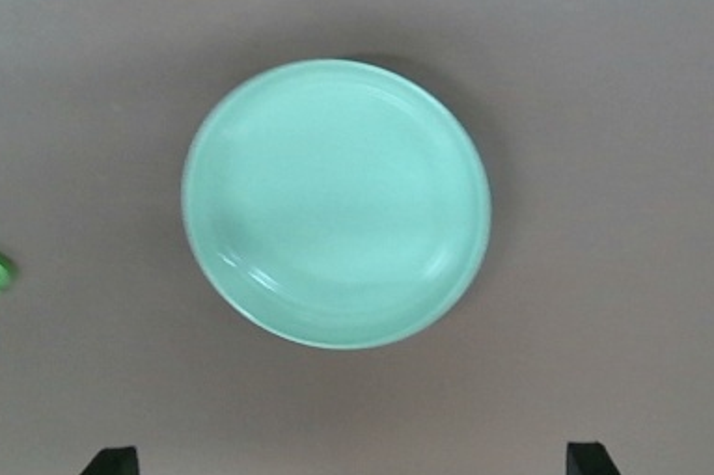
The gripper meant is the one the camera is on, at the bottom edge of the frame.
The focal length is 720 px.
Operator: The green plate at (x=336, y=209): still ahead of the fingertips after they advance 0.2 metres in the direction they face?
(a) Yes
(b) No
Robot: a
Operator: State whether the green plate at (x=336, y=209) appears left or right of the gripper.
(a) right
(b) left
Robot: b
